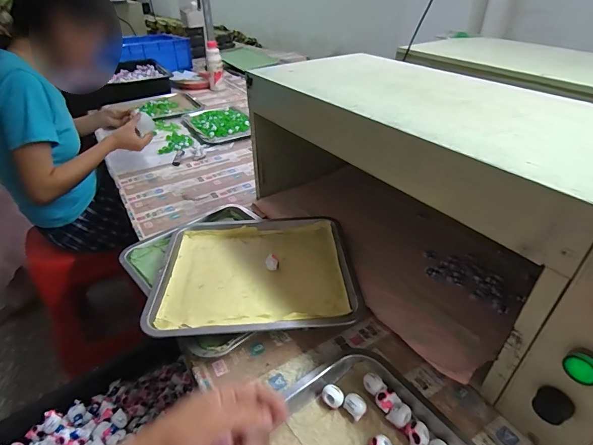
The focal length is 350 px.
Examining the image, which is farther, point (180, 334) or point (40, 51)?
point (40, 51)

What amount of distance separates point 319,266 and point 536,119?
1.167 feet

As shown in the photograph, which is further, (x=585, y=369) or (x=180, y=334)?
(x=180, y=334)

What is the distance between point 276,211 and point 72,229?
624 mm

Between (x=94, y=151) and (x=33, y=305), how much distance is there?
3.112ft

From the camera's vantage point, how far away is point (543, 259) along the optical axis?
316 mm

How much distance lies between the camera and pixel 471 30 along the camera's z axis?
1917mm

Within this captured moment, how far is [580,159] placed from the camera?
0.337m

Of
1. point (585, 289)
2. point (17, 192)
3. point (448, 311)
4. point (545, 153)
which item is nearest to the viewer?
point (585, 289)

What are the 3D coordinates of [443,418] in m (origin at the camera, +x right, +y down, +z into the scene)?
(0.168, 0.223, 0.403)

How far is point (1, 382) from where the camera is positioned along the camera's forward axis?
119.1 cm

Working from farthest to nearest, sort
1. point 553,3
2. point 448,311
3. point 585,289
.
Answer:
point 553,3, point 448,311, point 585,289

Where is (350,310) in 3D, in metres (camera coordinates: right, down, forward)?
(0.075, 0.122, 0.491)

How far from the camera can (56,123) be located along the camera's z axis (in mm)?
861

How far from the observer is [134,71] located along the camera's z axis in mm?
1591

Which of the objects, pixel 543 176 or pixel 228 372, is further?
pixel 228 372

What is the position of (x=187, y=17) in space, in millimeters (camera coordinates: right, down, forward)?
(-510, -962, 1660)

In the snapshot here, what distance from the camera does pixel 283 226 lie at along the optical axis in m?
0.669

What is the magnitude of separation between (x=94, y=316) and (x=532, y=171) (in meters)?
1.250

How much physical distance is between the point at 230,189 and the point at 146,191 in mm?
199

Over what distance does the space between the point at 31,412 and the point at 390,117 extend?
0.723 meters

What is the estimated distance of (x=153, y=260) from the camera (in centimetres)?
63.8

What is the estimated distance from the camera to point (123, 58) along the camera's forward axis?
5.172 ft
